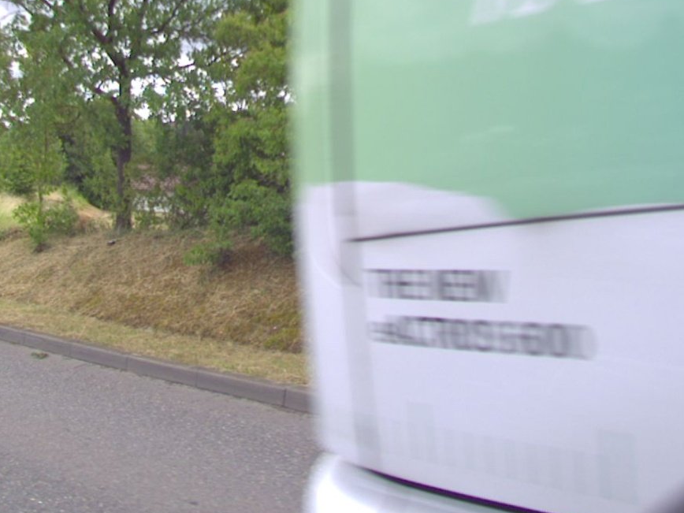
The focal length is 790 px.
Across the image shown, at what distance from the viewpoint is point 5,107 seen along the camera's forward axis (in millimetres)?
17137

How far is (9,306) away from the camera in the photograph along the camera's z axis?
11.9 meters

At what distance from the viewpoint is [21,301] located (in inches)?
469

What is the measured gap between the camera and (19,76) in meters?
16.6

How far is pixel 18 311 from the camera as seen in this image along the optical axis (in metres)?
11.4

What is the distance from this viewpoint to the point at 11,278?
1308 cm
